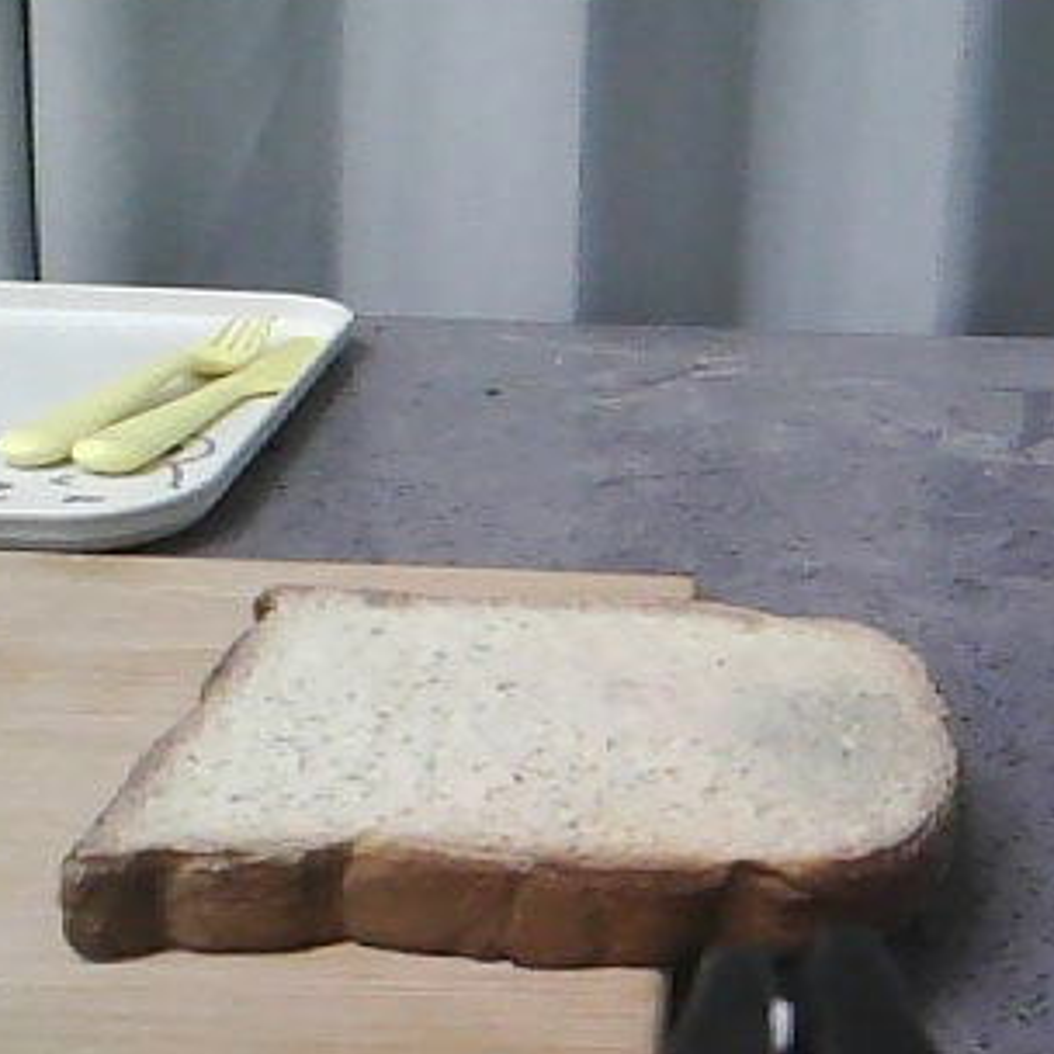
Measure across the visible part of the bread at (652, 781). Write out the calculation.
Physical size ≈ 13.6 cm
Opposite edges: (134, 773), (956, 786)
Size in the image = √((956 − 134)² + (786 − 773)²) = 822 px
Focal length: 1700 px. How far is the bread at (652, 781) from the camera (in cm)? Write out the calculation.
Depth = focal length × physical size ÷ size in the image = 1700 × 13.6 ÷ 822 = 28.1 cm
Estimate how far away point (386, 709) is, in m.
0.31
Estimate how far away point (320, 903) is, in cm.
26.5
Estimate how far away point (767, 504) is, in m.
0.52
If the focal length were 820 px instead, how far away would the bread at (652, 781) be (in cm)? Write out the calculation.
Depth = focal length × physical size ÷ size in the image = 820 × 13.6 ÷ 822 = 13.6 cm
